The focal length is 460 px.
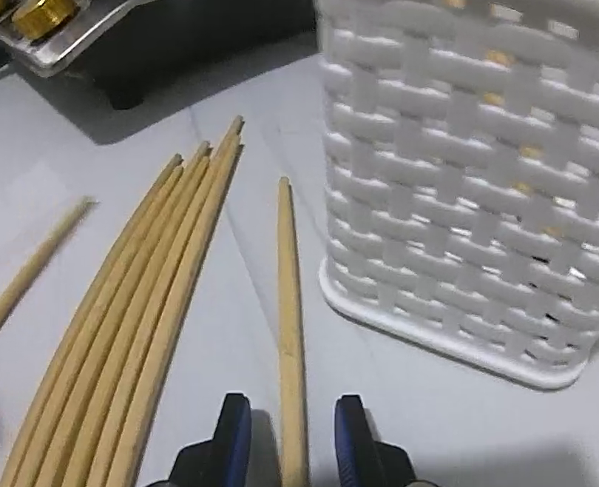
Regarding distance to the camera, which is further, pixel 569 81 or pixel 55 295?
pixel 55 295

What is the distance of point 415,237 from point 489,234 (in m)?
0.020

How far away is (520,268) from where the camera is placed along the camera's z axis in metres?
0.105

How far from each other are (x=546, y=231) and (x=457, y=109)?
3.5cm

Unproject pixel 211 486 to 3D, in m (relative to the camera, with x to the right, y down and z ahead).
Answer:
(-0.017, 0.047, 0.078)

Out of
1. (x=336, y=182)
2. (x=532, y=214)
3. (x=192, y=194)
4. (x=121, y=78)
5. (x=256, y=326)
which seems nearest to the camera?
(x=532, y=214)

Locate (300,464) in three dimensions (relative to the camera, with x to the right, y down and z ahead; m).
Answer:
(0.001, 0.061, 0.116)

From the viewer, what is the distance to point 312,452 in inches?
4.76

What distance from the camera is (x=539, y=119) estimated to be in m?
0.078

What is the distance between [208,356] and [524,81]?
123 millimetres

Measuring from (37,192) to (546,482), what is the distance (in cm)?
26.9

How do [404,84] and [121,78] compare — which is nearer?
[404,84]

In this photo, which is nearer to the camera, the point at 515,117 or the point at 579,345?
the point at 515,117

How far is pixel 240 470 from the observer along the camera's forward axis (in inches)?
3.59

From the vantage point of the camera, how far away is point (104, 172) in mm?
228

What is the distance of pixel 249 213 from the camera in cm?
19.6

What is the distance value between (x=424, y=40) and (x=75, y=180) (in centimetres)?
20.7

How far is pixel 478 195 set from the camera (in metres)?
0.098

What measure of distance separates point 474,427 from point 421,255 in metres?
0.056

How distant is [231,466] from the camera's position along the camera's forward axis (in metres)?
0.087

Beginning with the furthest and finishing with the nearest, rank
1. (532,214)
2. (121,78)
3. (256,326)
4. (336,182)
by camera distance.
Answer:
(121,78) → (256,326) → (336,182) → (532,214)

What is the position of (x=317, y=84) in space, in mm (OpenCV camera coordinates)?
(12, -105, 286)

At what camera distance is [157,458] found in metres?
0.120
